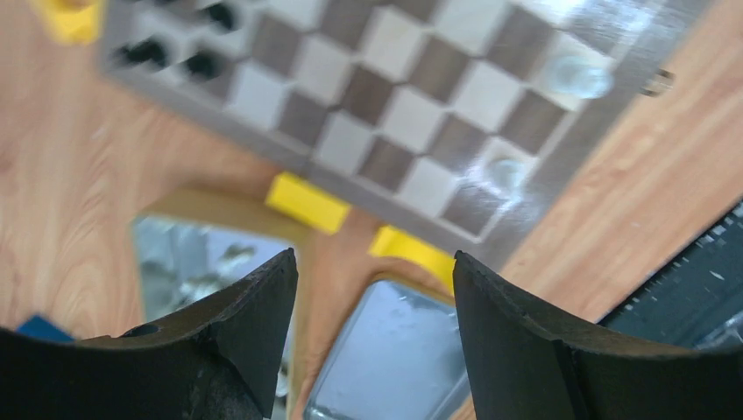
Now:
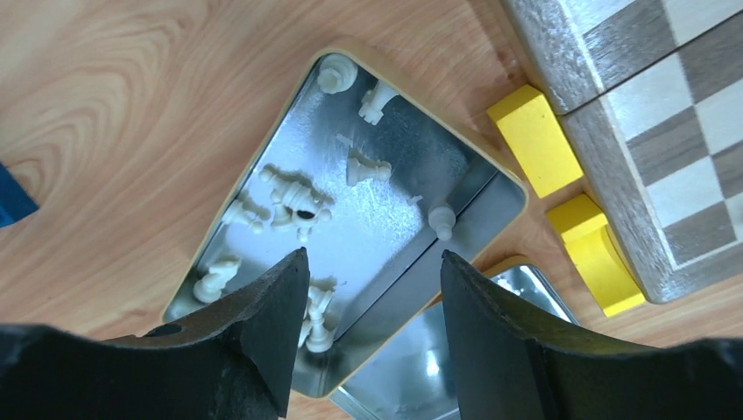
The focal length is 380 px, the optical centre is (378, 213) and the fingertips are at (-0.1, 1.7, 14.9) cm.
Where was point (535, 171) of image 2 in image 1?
[319, 216]
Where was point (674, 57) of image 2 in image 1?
[332, 114]
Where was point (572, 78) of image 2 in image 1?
[287, 156]
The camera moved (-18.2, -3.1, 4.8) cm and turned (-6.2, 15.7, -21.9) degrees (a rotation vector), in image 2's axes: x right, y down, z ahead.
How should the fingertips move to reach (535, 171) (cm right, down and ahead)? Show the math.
Match in image 1: (319, 216)
Lens distortion: small
Corrected for the turn = (319, 216) rotated by (6.2, -15.7, 21.9) degrees = (218, 129)
Disparity in x = 218 − 535 = -317 px
Pixels from centre = 218 − 378 = -160 px
Depth = (focal length × move right − pixels from centre × move ahead) / disparity = (380 × (-18.2) − (-160) × 4.8) / (-317) = (-6916 − (-768)) / (-317) = -6148 / (-317) = 19.4 cm
Right of the camera = (x − centre x) × depth / focal length = (535 − 378) × 19.4 / 380 = 8.0 cm
Down from the camera = (y − centre y) × depth / focal length = (171 − 213) × 19.4 / 380 = -2.1 cm
From the fingertips = (right, down, depth) − fingertips = (8.0, -2.1, 19.4) − (-0.1, 1.7, 14.9) = (8.1, -3.8, 4.5) cm
Between the fingers? no
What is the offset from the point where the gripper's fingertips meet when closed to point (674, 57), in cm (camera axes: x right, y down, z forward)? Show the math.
Match in image 1: (332, 114)
Lens distortion: small
Corrected for the turn = (332, 114) rotated by (6.2, -15.7, 21.9) degrees = (273, 30)
Disparity in x = 273 − 674 = -401 px
Pixels from centre = 273 − 378 = -105 px
Depth = (focal length × move right − pixels from centre × move ahead) / disparity = (380 × (-18.2) − (-105) × 4.8) / (-401) = (-6916 − (-504)) / (-401) = -6412 / (-401) = 16.0 cm
Right of the camera ≈ 12.6 cm
Down from the camera ≈ -6.7 cm
From the fingertips = (right, down, depth) − fingertips = (12.6, -6.7, 16.0) − (-0.1, 1.7, 14.9) = (12.7, -8.4, 1.1) cm
Between the fingers? no
